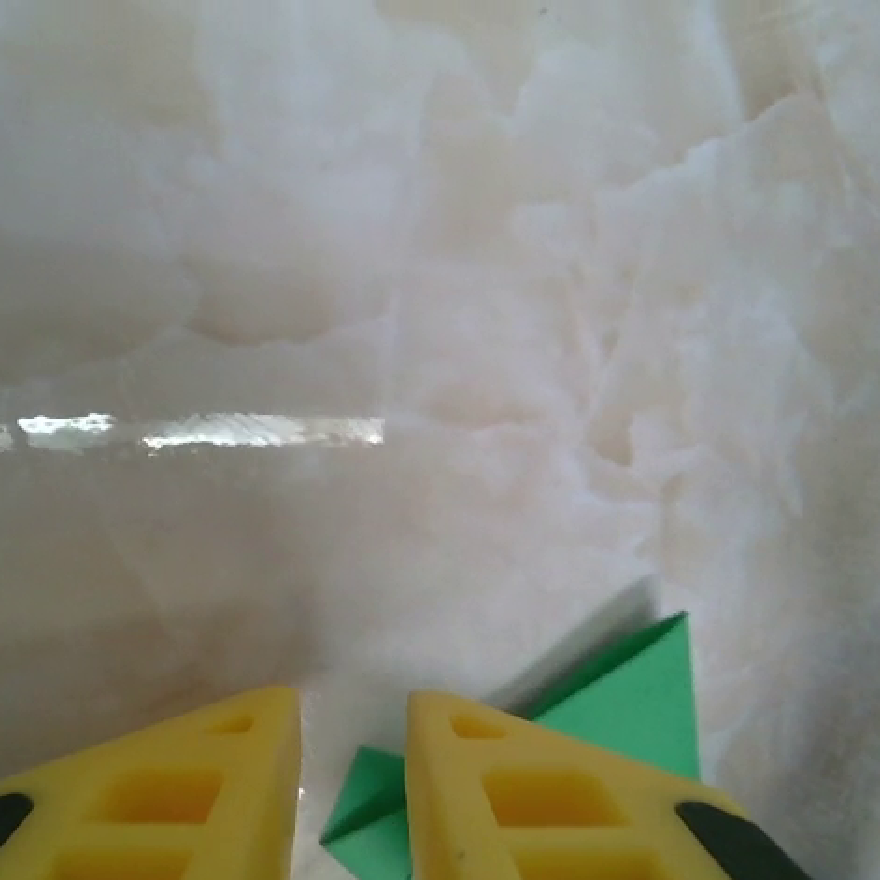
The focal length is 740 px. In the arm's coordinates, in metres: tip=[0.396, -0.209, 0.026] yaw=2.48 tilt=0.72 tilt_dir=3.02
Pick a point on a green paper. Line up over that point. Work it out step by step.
Green paper: at (626, 701)
Where the gripper would land: (317, 698)
Error right in the image ~ 0.060 m
Error up in the image ~ -0.014 m
Image right, in the arm's axes = (cos(yaw), sin(yaw)) = (cos(2.48), sin(2.48)) = (-0.789, 0.614)
Image up, in the arm's axes = (-sin(yaw), cos(yaw)) = (-0.614, -0.789)
Move = error right * image right + error up * image up = 0.060 * (-0.789, 0.614) + (-0.014) * (-0.614, -0.789) = (-0.039, 0.048) m
Goal = tip + move = (0.396, -0.209) + (-0.039, 0.048) = (0.357, -0.161) m
Length of the move = sqrt((-0.039)**2 + 0.048**2) = 0.062 m
Lined up already (within 0.02 m)? 0.062 >= 0.02, so no
